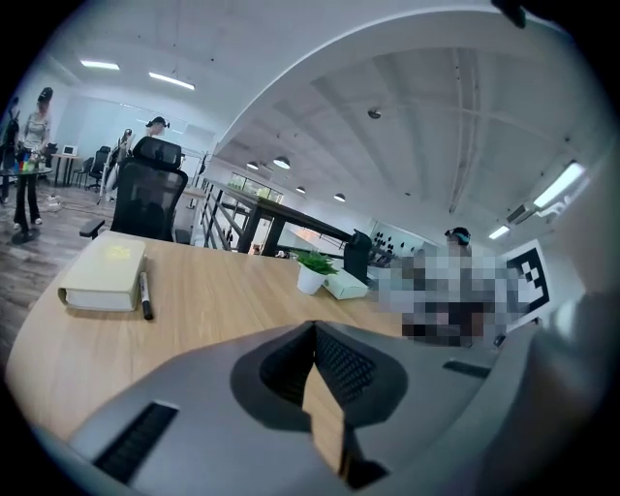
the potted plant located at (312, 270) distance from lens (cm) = 50
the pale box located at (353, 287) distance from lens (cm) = 60
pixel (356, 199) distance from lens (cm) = 626
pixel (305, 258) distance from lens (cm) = 49
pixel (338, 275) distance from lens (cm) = 67
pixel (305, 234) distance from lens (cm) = 664
